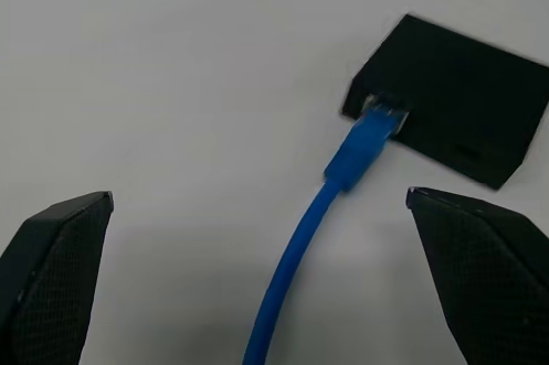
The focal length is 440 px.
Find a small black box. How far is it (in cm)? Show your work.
Location: (476, 98)
Edges: (368, 61), (534, 133)
Size in the image = √((534 - 368)² + (133 - 61)²) = 181 px
Actual size ≈ 5.5 cm
Depth = focal length × actual size / size in the image = 440 × 5.5 / 181 = 13.4 cm
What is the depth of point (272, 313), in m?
0.106
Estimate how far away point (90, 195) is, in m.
0.097
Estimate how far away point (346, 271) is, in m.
0.119
